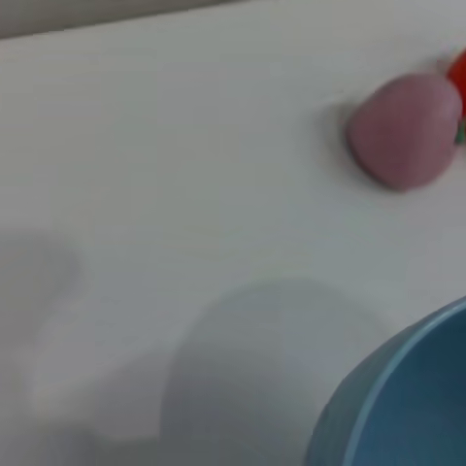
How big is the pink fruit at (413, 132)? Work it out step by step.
Physical size ≈ 5.8 cm
Opposite edges: (374, 93), (447, 166)
Size in pixels = √((447 - 374)² + (166 - 93)²) = 103 px
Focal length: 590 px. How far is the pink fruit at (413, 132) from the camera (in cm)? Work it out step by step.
Distance = focal length · physical size / size in pixels = 590 · 5.8 / 103 = 33.2 cm
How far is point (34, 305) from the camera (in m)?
0.251
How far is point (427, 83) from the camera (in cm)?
32.4
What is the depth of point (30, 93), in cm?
30.2
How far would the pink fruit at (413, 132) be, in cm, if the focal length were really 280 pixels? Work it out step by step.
Distance = focal length · physical size / size in pixels = 280 · 5.8 / 103 = 15.8 cm
